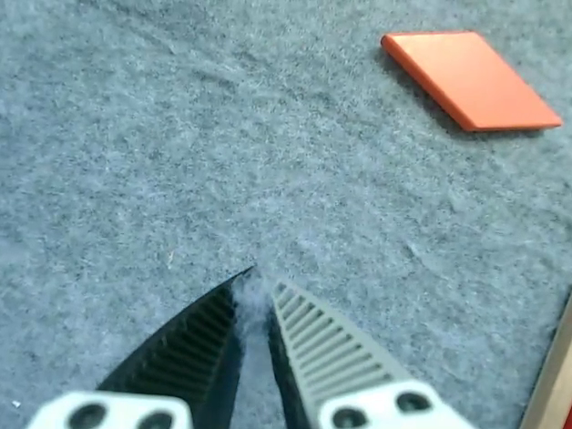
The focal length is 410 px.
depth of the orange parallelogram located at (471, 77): 15.1 cm
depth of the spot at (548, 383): 16.2 cm
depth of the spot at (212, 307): 11.1 cm
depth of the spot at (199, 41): 15.6 cm
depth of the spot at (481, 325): 16.4 cm
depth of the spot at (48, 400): 15.5 cm
